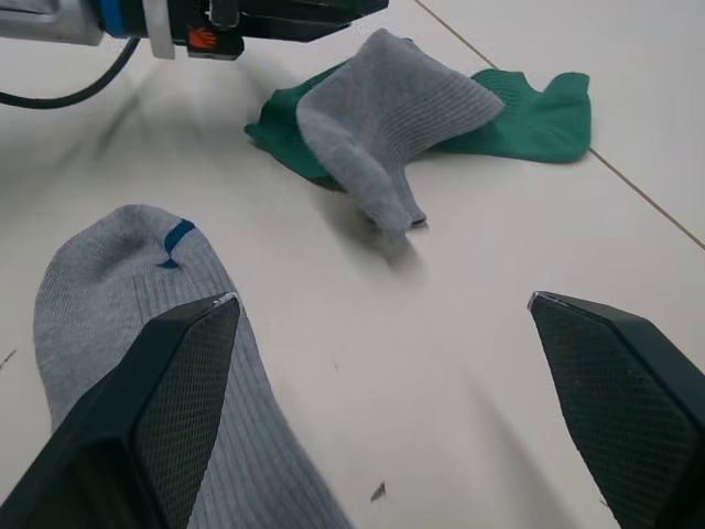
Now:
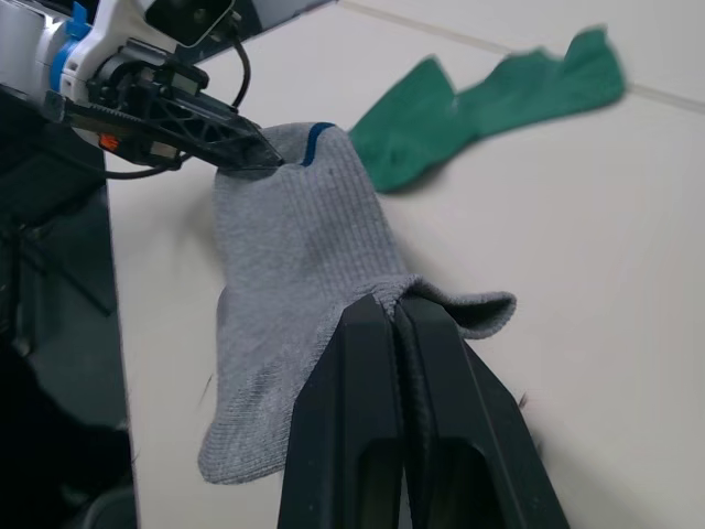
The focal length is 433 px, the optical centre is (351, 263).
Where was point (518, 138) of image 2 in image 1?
[470, 167]
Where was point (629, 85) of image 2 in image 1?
[590, 149]
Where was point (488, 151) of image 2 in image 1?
[435, 171]
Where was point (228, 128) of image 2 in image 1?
moved
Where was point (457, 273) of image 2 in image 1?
[358, 310]
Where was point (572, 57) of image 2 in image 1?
[548, 96]
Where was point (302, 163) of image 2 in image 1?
moved
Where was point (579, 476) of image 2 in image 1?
out of view
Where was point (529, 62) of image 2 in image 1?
[506, 85]
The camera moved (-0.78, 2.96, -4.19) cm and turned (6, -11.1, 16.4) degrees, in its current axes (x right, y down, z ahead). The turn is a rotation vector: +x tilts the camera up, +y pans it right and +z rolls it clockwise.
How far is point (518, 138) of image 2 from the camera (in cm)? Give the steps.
In image 1: (470, 167)
Lens distortion: small
With the camera's turn undone = (470, 167) rotated by (-6, 11.1, -16.4) degrees = (533, 165)
Shift in y = 165 - 138 = 27 px
Pixels from centre = 165 - 263 = -98 px
Depth = (focal length * move down - pixels from centre * move ahead) / shift = (433 * 2.96 - (-98) * (-4.19)) / 27 = (1281.68 - 410.62) / 27 = 871.06 / 27 = 32.3 cm
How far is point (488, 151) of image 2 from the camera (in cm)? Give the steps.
In image 1: (435, 171)
Lens distortion: small
With the camera's turn undone = (435, 171) rotated by (-6, 11.1, -16.4) degrees = (498, 181)
Shift in y = 181 - 151 = 30 px
Pixels from centre = 181 - 263 = -82 px
Depth = (focal length * move down - pixels from centre * move ahead) / shift = (433 * 2.96 - (-82) * (-4.19)) / 30 = (1281.68 - 343.58) / 30 = 938.1 / 30 = 31.3 cm
